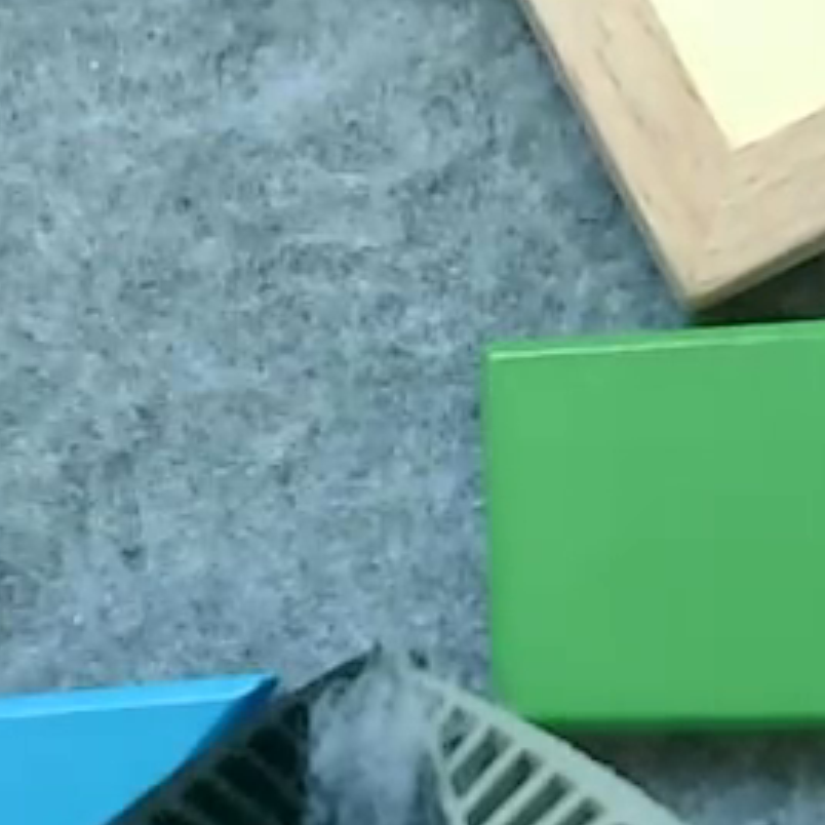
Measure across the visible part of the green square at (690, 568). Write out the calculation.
Physical size ~ 3.4 cm
Endpoints: (679, 334), (698, 725)
Size in the image = sqrt((698 - 679)**2 + (725 - 334)**2) = 391 px
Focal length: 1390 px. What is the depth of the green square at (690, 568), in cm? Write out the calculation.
Depth = focal length * physical size / size in the image = 1390 * 3.4 / 391 = 12.1 cm
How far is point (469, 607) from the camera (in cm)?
13.3
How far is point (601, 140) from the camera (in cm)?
12.9
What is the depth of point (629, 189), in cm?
12.8
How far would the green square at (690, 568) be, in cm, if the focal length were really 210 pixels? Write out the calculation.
Depth = focal length * physical size / size in the image = 210 * 3.4 / 391 = 1.8 cm
